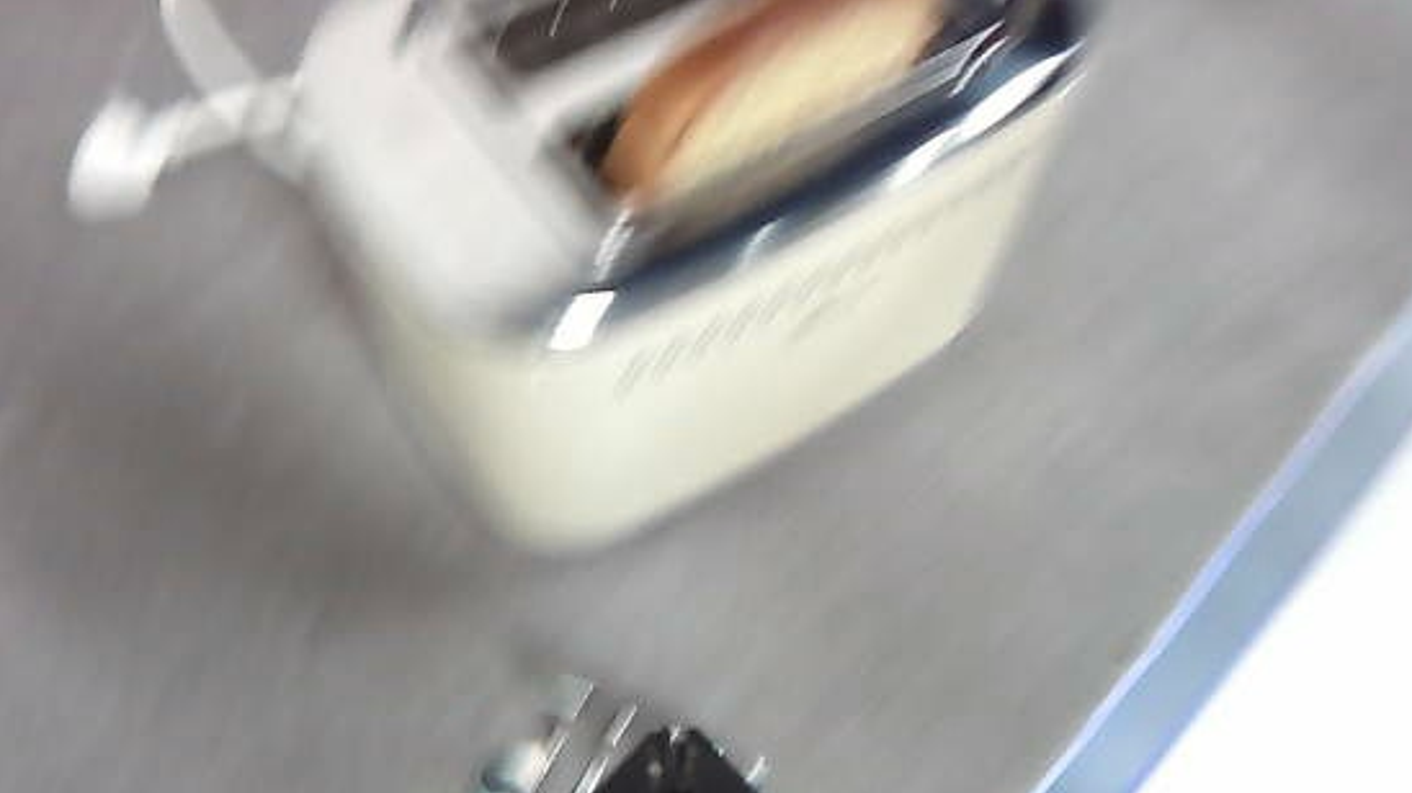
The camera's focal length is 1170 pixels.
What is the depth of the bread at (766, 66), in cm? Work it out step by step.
Real size: about 3.9 cm
Edge pixels: (734, 9), (802, 130)
Apparent size = sqrt((802 - 734)^2 + (130 - 9)^2) = 139 px
Depth = focal length * real size / apparent size = 1170 * 3.9 / 139 = 32.8 cm
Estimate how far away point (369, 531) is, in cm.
49.7
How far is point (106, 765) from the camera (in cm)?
45.4
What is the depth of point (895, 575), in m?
0.496
